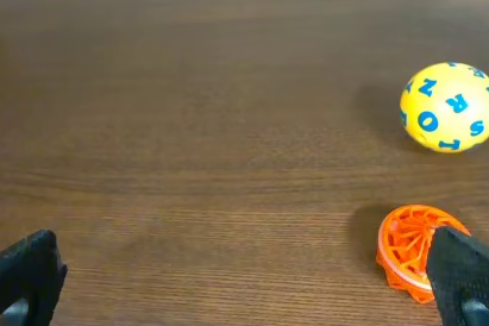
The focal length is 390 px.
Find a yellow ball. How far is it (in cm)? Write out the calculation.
Location: (450, 98)
Edges: (429, 66), (469, 146)
Size in pixels = √((469 - 429)² + (146 - 66)²) = 89 px
Actual size ≈ 6.1 cm
Depth = focal length · actual size / size in pixels = 390 · 6.1 / 89 = 26.7 cm
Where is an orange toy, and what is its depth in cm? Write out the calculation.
Location: (412, 220)
Edges: (392, 287), (436, 208)
Size in pixels = √((436 - 392)² + (287 - 208)²) = 90 px
Actual size ≈ 5.3 cm
Depth = focal length · actual size / size in pixels = 390 · 5.3 / 90 = 23.0 cm
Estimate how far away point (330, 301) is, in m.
0.220
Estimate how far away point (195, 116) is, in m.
0.354
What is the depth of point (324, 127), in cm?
32.5
